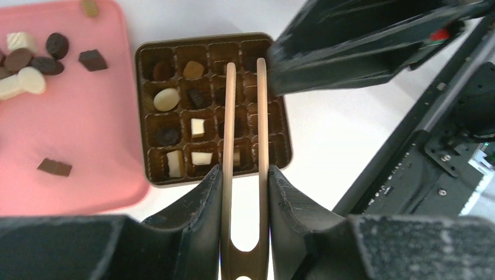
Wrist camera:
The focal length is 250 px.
Find the left/right offset of the brown chocolate located at x=91, y=59 relative to the tips of the gripper. I need it in cm.

Probably 21.1 cm to the left.

Would the pink tray located at x=71, y=125 remain out ahead of the end effector after it moves 8.3 cm forward? Write 1 for yes and 0 for no.

1

The pink tray located at x=71, y=125: left or right of the hand?

Confirmed: left.

How much farther forward along the approach axis is the brown chocolate located at x=91, y=59 than the fingertips? I need it in cm.

21.9 cm or so.

